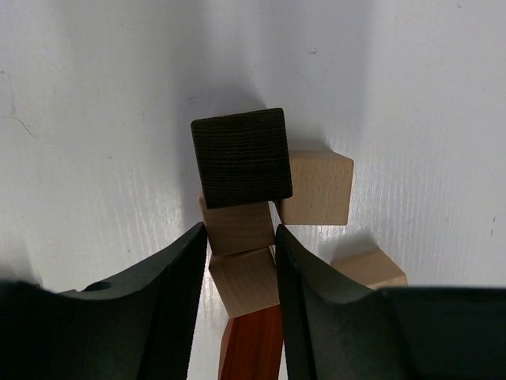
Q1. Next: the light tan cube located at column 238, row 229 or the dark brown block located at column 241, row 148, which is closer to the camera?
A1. The dark brown block

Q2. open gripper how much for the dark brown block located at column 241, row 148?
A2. 0.029m

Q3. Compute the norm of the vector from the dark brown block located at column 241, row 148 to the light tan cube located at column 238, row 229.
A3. 0.049m

